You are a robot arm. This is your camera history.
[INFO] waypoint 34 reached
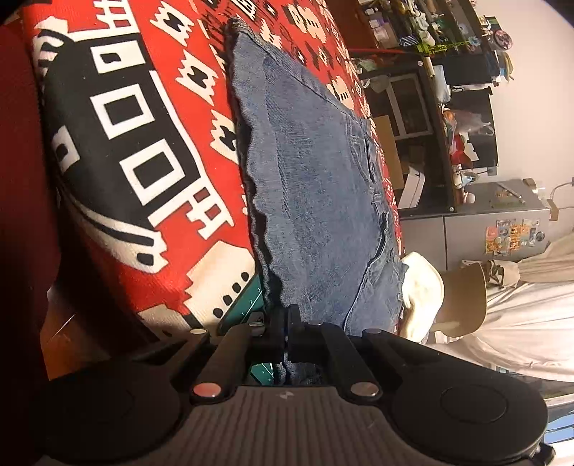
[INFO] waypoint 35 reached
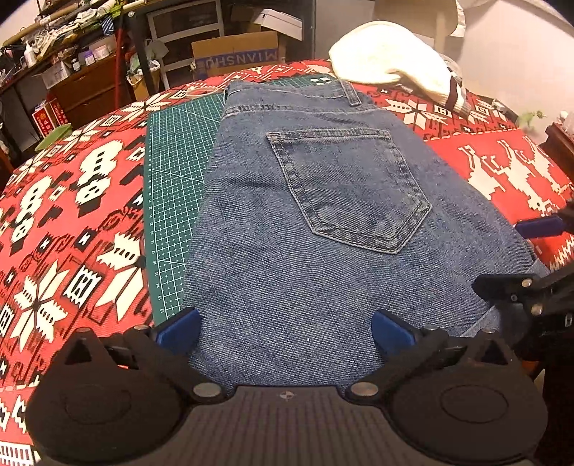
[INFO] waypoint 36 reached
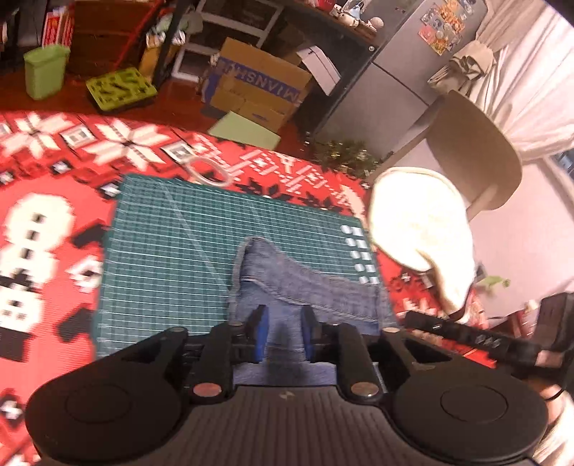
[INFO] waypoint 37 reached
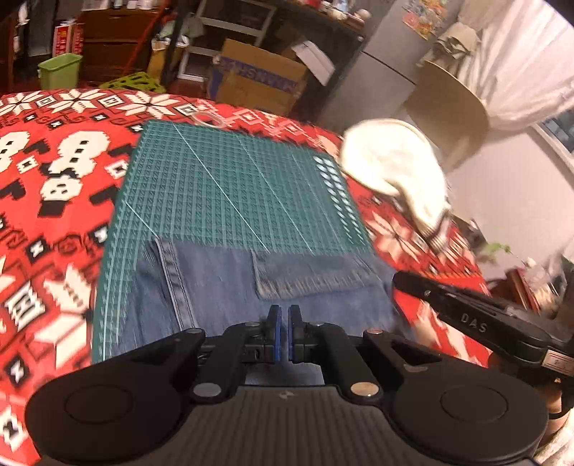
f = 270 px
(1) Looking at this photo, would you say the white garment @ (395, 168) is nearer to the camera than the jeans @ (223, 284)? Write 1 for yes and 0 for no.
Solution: 0
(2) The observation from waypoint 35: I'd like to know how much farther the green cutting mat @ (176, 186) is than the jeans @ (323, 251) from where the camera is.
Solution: 5.9 centimetres
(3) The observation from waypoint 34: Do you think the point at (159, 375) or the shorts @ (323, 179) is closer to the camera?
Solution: the point at (159, 375)
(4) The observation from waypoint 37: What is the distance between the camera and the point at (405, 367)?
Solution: 6.5 centimetres
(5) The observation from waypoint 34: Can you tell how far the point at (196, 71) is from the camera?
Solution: 12.6 centimetres
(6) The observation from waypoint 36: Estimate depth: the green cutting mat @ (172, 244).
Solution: 20.9 centimetres
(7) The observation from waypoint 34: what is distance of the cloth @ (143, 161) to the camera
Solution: 10.2 centimetres
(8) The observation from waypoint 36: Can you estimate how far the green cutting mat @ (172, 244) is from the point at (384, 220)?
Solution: 28.4 centimetres
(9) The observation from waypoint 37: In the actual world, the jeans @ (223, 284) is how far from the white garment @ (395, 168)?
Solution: 36.2 centimetres
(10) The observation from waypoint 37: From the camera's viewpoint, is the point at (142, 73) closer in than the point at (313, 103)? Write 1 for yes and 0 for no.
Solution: 1
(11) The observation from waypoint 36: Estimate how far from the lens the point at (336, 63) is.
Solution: 118.0 centimetres
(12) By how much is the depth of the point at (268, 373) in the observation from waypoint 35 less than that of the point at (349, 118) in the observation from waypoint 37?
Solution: 133.8 centimetres
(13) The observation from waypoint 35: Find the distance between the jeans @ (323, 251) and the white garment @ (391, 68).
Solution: 37.5 centimetres
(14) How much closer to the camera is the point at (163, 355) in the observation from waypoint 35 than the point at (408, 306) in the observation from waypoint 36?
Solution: 24.5 centimetres
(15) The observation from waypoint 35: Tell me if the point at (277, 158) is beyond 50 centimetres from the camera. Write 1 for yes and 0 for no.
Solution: 0
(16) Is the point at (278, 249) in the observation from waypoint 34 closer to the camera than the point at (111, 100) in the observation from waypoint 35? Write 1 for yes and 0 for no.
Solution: 1
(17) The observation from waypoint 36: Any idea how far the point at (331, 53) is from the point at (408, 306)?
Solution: 142.8 centimetres
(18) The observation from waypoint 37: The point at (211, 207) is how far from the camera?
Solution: 26.3 centimetres
